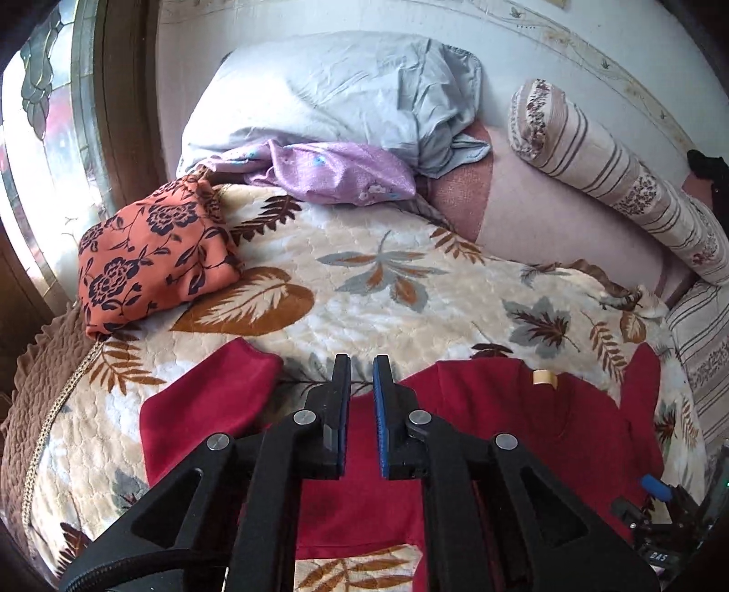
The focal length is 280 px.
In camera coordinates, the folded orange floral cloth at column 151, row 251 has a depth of twenty-seven centimetres.
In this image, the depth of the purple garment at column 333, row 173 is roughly thirty-nine centimetres.
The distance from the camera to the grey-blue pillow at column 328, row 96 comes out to forty-two centimetres.
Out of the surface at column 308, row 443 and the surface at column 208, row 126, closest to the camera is the surface at column 308, row 443.
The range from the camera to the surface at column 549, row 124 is thirty-two centimetres.
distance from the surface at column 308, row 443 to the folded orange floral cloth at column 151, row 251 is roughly thirty-three centimetres
